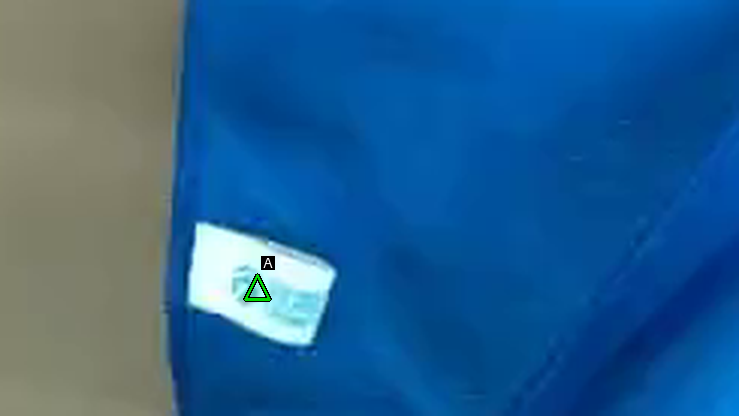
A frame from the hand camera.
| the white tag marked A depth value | 11.1 in. |
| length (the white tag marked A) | 1.3 in. |
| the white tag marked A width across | 0.9 in. |
